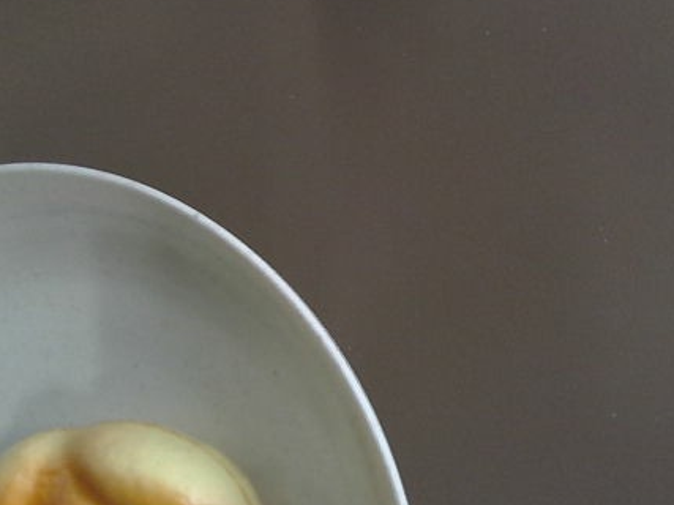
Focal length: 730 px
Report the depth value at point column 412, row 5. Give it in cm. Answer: about 35.6 cm
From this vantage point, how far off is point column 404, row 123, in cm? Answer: about 35.6 cm
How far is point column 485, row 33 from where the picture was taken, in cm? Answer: about 34.5 cm
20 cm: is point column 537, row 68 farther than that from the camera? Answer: yes
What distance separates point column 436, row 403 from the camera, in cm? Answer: about 34.4 cm
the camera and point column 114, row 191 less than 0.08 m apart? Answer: no
